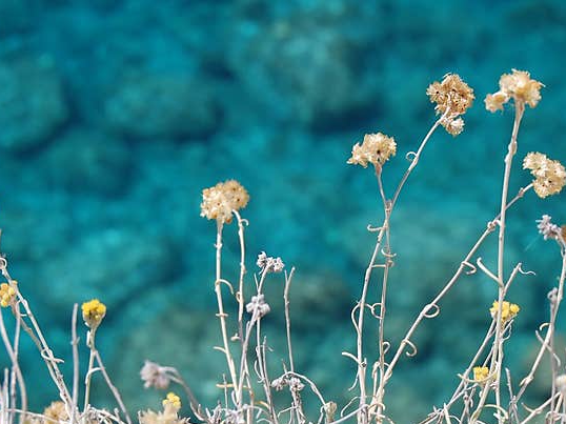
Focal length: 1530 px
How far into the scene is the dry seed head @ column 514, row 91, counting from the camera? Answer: Maybe 71.3 cm.
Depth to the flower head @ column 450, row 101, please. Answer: That's 78.2 cm.
